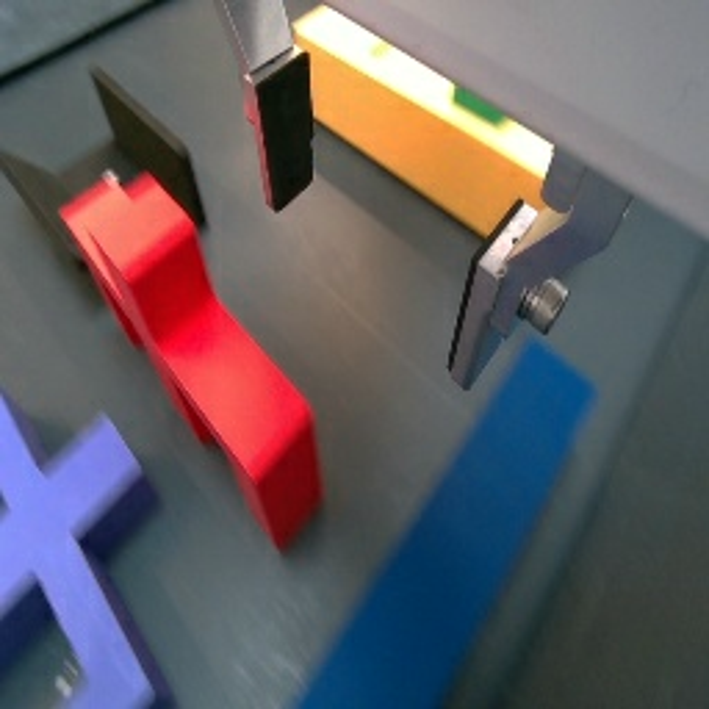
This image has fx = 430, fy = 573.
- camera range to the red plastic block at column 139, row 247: 16 cm
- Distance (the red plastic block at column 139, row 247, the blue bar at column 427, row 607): 15 cm
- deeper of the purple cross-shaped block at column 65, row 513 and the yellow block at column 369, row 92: The yellow block
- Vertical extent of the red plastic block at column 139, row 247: 10 cm
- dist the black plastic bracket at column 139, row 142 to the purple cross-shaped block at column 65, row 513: 21 cm
